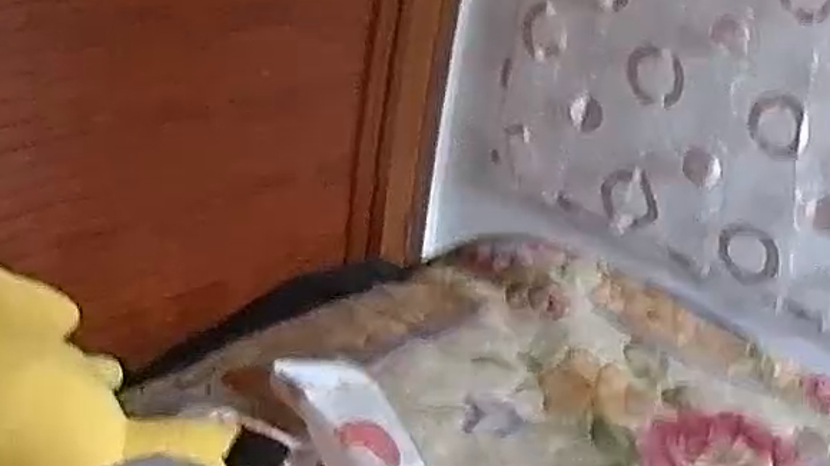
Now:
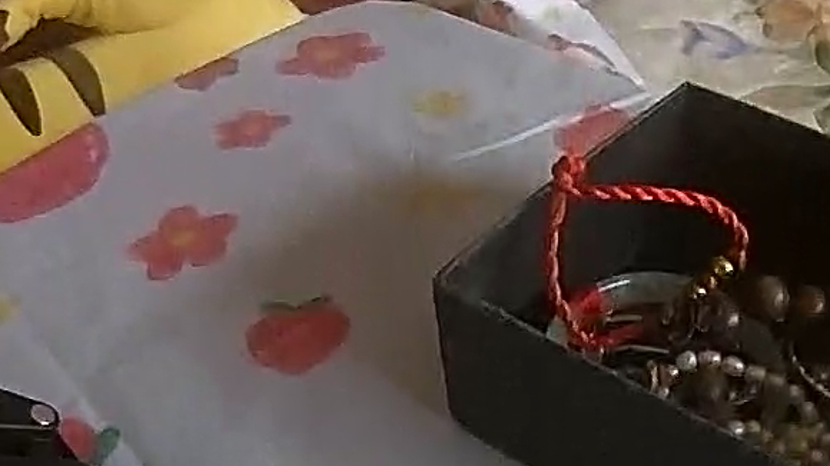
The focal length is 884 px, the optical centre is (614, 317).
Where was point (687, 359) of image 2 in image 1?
out of view
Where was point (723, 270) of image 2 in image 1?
out of view
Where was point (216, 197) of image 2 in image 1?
out of view
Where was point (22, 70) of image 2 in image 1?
out of view
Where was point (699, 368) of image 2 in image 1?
out of view
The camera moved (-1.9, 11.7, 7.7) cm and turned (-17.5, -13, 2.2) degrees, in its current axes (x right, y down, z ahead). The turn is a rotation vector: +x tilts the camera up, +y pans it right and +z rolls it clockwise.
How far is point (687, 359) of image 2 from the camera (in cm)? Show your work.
Same point in image 1: out of view, so can't triangulate
Depth ~ 24.1 cm
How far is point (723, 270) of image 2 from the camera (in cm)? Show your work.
Same point in image 1: out of view, so can't triangulate
Depth ~ 25.7 cm
